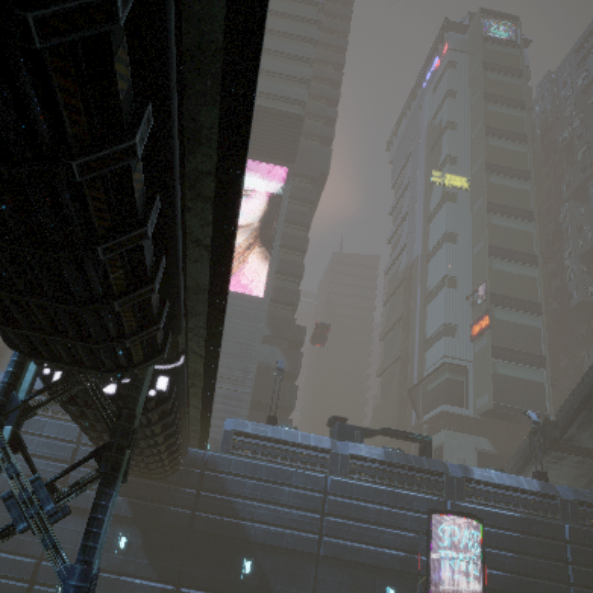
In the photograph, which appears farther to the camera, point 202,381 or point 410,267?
point 410,267

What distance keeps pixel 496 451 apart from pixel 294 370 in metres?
21.5

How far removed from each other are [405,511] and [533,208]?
46499 mm

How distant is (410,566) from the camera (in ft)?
71.2

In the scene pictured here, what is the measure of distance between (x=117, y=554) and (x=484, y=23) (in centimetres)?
8079

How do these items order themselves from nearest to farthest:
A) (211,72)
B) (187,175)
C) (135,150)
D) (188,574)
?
(135,150), (211,72), (187,175), (188,574)

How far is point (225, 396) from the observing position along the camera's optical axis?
35202mm

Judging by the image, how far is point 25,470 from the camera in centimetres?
2026

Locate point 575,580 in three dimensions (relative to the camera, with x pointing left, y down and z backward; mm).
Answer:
(-13081, 13490, -22946)

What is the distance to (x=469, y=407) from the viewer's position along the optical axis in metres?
48.3

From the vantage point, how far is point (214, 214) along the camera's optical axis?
7.72m

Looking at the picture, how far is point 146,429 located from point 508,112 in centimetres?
6704

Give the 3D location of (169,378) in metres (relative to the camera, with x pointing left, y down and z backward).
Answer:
(3.18, 2.06, -11.62)

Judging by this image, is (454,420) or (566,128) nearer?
(454,420)

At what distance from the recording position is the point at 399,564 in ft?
71.0

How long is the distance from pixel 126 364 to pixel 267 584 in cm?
1624

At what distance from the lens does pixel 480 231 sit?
57.2 m

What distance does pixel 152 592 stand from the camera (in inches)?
747

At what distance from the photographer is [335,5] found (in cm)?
6722

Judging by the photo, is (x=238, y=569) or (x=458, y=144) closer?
(x=238, y=569)

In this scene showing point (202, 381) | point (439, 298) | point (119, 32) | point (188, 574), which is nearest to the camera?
point (119, 32)

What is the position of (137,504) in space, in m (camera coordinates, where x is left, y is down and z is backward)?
(7.26, 9.47, -20.55)

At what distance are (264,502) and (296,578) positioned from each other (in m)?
3.54
